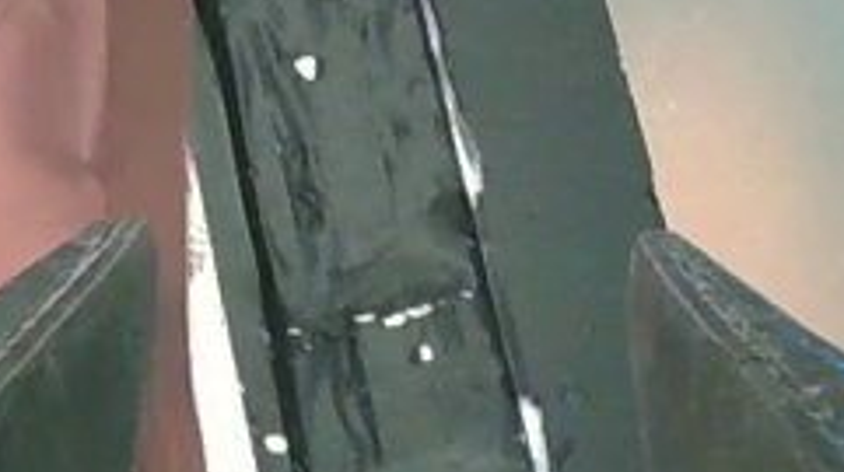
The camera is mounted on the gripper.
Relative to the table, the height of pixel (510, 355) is zero inches.
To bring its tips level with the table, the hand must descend nine inches.
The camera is fifteen inches above the table.
